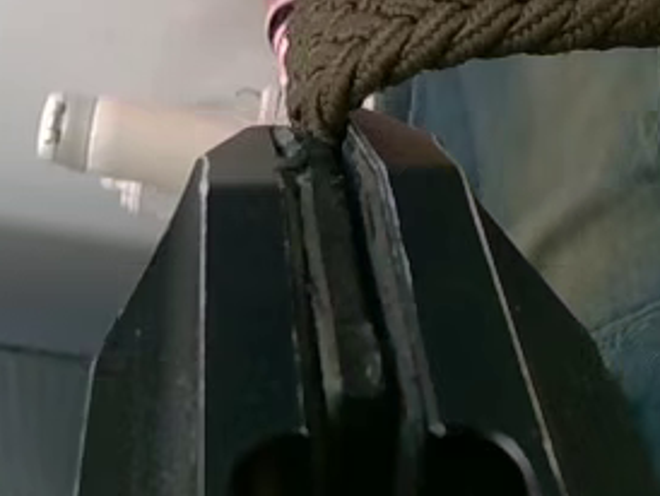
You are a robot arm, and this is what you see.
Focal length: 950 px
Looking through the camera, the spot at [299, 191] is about eight centimetres away.
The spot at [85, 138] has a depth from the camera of eighty-seven centimetres.
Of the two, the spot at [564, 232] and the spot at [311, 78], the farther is the spot at [564, 232].
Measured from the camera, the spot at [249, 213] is seven centimetres away.
